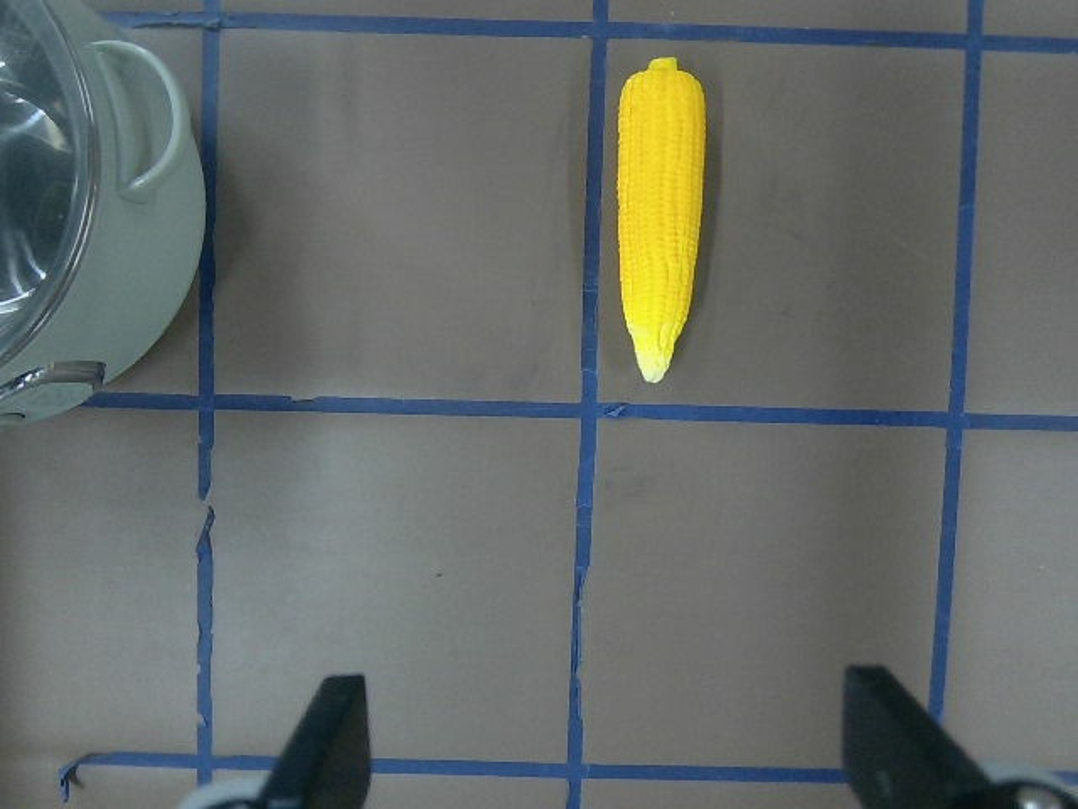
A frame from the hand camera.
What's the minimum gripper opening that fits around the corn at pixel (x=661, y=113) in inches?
approximately 2 in
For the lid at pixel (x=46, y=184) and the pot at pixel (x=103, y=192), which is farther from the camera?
the lid
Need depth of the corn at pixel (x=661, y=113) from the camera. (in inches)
approximately 18 in
